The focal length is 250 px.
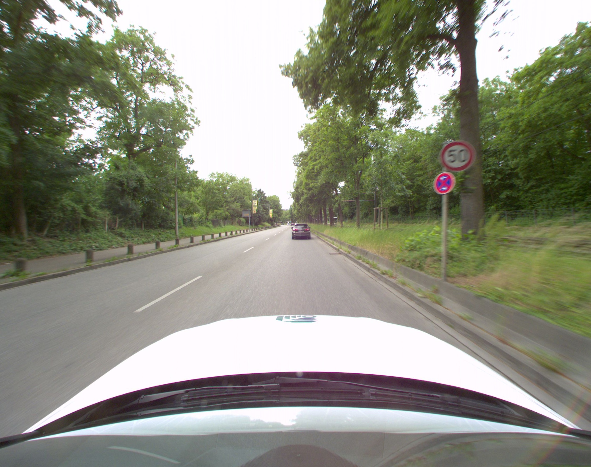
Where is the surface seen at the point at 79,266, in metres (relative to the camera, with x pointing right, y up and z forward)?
(-7.96, -1.19, 9.08)

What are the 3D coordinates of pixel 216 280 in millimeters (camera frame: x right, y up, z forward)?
(-2114, -1216, 6613)

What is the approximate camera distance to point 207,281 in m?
6.47

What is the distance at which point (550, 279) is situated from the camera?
12.6 ft

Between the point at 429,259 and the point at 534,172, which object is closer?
the point at 429,259

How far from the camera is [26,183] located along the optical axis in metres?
12.3

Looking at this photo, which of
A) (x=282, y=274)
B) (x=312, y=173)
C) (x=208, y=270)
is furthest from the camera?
(x=312, y=173)

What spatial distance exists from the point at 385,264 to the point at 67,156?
14799 millimetres

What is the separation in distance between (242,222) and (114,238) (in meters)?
42.1

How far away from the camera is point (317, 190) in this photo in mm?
26749

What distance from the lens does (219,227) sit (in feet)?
138

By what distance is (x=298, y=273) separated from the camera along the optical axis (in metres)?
7.46

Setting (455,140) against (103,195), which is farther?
(103,195)

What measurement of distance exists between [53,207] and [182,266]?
35.2 feet

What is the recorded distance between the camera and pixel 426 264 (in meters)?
5.91

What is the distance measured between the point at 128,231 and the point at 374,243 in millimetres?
19435

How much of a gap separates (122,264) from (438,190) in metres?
11.8

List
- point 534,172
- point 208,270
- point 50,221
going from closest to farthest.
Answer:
point 208,270 → point 50,221 → point 534,172

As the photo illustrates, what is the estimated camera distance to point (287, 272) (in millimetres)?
7580

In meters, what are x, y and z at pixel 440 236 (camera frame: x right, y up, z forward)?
(3.84, -0.06, 6.61)

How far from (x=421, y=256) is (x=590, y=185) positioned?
19.7 m

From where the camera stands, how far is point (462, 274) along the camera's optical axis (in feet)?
17.0

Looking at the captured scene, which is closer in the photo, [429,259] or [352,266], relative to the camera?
[429,259]
